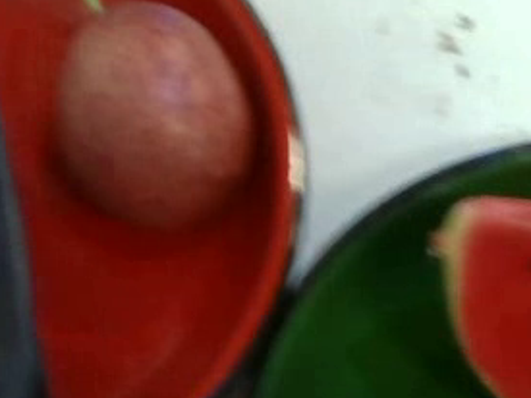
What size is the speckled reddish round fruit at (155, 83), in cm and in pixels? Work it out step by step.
Physical size ≈ 6.4 cm
Edge pixels: (155, 4), (155, 225)
Size in the image = 225 − 4 = 221 px
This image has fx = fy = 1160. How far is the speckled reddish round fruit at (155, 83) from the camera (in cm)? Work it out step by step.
Depth = focal length × physical size ÷ size in the image = 1160 × 6.4 ÷ 221 = 33.6 cm
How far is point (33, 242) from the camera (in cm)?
37.9
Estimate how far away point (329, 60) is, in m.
0.406
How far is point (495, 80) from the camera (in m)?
0.401
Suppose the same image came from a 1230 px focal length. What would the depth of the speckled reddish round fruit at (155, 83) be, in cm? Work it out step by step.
Depth = focal length × physical size ÷ size in the image = 1230 × 6.4 ÷ 221 = 35.6 cm
